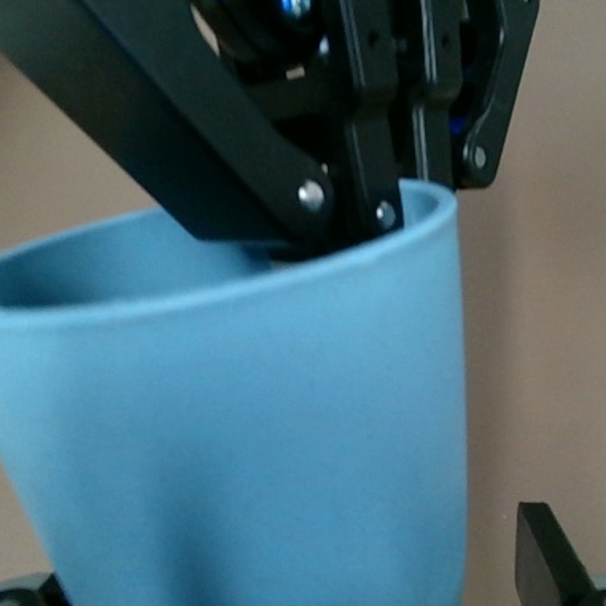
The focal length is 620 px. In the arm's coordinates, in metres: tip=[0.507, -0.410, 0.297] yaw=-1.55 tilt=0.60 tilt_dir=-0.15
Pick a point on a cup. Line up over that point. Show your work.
Cup: at (247, 435)
Going straight down, the gripper lands at: (338, 513)
Error right in the image ≈ -0.017 m
Error up in the image ≈ -0.001 m
Image right, in the arm's axes = (cos(yaw), sin(yaw)) = (cos(-1.55), sin(-1.55)) = (0.021, -1.000)
Image up, in the arm's axes = (-sin(yaw), cos(yaw)) = (1.000, 0.021)
Move = error right · image right + error up · image up = -0.017 · (0.021, -1.000) + (-0.001) · (1.000, 0.021) = (-0.001, 0.017) m
Goal = tip + move = (0.507, -0.410) + (-0.001, 0.017) = (0.506, -0.393) m
Length of the move = √((-0.001)² + 0.017²) = 0.017 m
Already lined up (within 0.02 m)? 0.017 < 0.02, so yes
